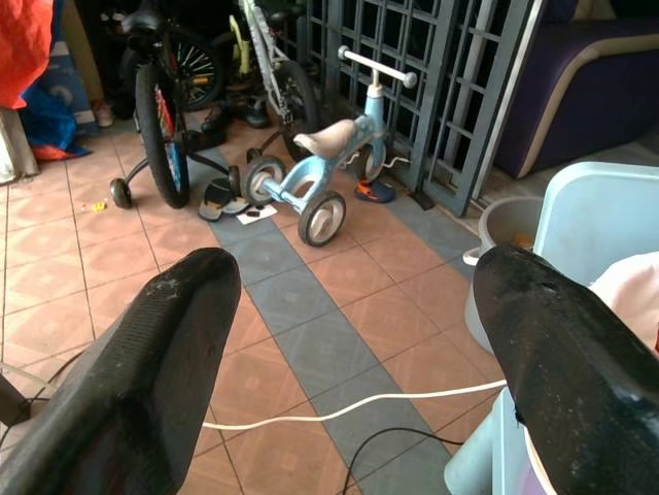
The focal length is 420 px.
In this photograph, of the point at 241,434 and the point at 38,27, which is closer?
the point at 241,434

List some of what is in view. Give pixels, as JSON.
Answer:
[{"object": "white cable", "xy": [350, 407]}]

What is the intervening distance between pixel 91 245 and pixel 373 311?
0.875 meters

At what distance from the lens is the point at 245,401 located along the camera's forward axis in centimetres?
92.0

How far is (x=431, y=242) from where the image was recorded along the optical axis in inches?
52.00

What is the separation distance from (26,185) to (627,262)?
1772 millimetres

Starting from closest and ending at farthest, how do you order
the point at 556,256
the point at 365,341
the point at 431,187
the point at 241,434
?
the point at 556,256
the point at 241,434
the point at 365,341
the point at 431,187

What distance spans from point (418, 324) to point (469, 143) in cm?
64.0

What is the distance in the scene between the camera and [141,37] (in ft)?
4.172

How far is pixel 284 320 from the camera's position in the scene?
3.550 feet

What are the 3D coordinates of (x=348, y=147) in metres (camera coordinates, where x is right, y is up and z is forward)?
(0.048, 0.330, 1.357)

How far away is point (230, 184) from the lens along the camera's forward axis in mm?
1413

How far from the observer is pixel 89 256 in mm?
1227

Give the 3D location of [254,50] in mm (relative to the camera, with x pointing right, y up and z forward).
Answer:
(-357, 899, 1865)

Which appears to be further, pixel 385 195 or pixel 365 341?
pixel 385 195

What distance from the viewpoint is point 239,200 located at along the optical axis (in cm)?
141.2

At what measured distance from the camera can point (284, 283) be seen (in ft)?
3.856

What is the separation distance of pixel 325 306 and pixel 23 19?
1.458 m
